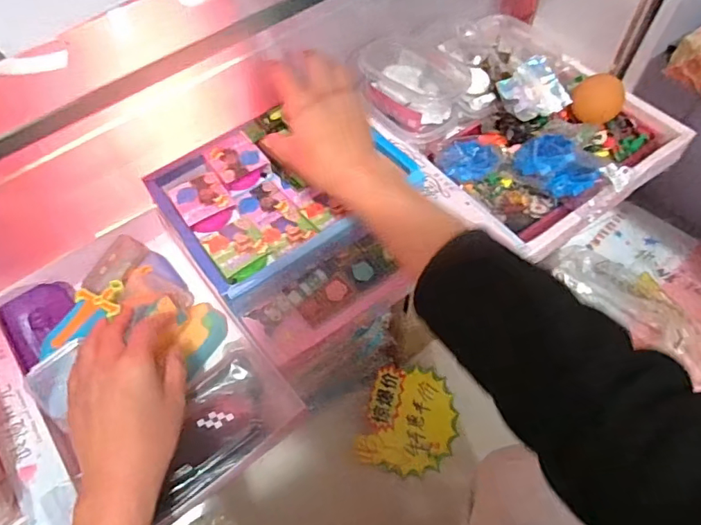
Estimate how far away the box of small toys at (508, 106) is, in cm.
56.6
